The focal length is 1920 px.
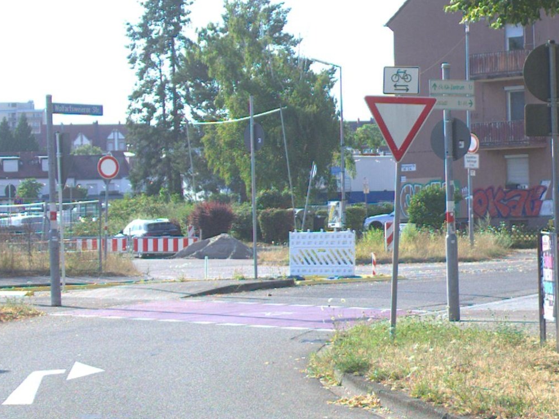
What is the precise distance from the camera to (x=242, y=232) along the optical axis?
7475 centimetres

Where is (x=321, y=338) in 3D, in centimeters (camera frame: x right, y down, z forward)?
(52, 159, 2381)

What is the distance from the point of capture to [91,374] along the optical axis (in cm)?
1903

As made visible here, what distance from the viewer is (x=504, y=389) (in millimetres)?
15191

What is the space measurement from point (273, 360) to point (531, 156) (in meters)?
58.8

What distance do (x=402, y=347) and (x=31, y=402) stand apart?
5.24m

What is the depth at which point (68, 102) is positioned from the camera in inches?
1314

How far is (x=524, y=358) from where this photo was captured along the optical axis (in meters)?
18.5

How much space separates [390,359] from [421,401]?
3570 millimetres

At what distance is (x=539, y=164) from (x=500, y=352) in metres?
59.4

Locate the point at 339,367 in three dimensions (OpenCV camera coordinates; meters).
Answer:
(0.59, 1.55, 19.03)

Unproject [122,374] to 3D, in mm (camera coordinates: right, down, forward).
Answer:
(-1523, 1597, 18824)

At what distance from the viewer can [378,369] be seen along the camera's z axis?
56.2ft

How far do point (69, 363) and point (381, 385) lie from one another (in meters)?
5.36

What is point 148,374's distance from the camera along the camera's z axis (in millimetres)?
18781

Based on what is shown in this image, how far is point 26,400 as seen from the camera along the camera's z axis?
16.3 meters

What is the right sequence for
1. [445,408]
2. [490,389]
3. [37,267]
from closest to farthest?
[445,408] < [490,389] < [37,267]

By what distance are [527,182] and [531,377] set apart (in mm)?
62540

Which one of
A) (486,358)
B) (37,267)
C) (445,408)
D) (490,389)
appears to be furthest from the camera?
(37,267)

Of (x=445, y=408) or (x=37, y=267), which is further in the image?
(x=37, y=267)

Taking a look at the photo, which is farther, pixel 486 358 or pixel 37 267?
pixel 37 267

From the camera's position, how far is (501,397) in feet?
46.8

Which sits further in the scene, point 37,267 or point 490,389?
point 37,267
